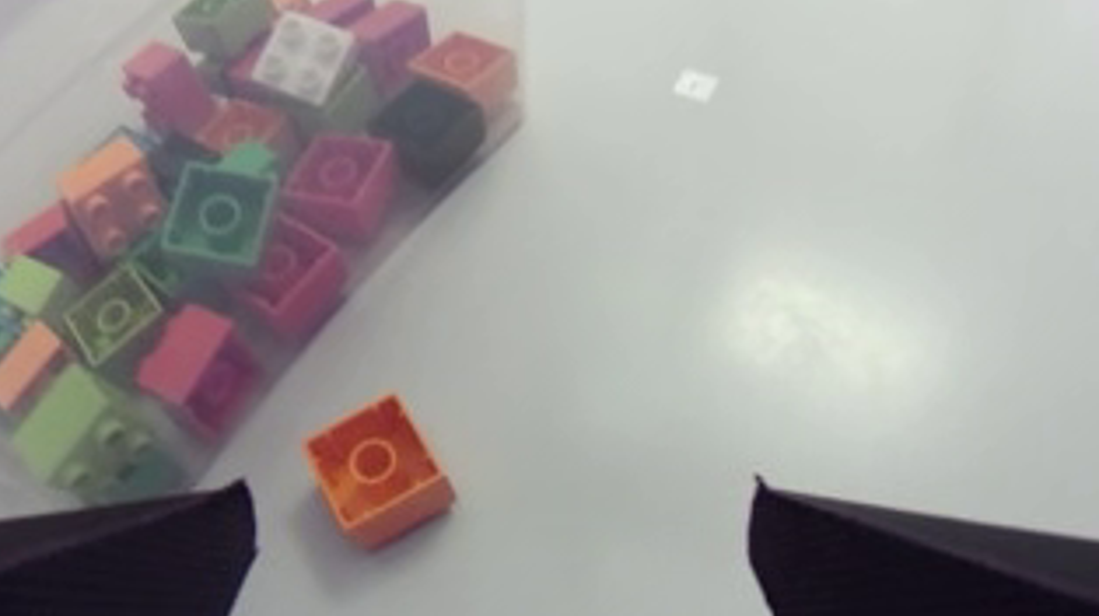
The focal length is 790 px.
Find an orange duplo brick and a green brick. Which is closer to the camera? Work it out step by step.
Orange duplo brick: pixel (379, 477), depth ~ 22.3 cm
Green brick: pixel (225, 15), depth ~ 16.4 cm
Depths: 16.4 < 22.3
Closer: green brick
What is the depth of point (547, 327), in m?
0.257
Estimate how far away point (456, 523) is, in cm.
22.3
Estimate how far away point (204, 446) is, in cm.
23.7
